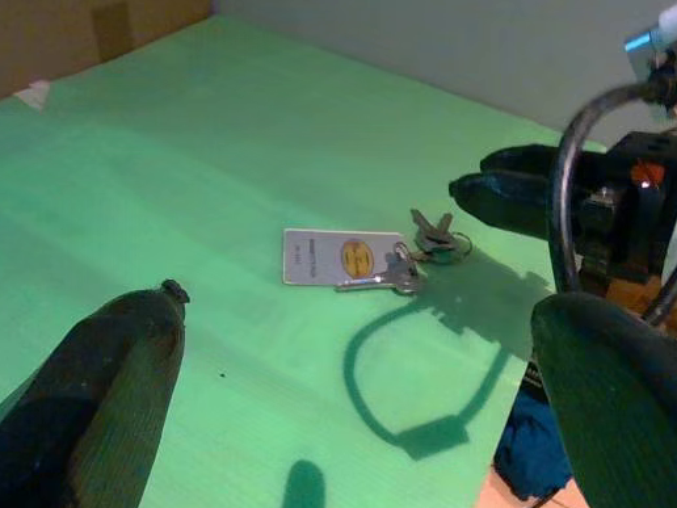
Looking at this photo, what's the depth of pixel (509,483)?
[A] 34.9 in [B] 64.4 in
A
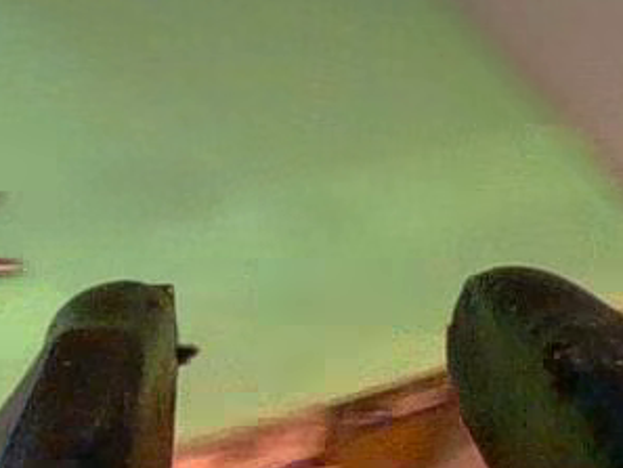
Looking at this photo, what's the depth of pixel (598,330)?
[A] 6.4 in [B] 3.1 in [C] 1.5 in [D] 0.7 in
B
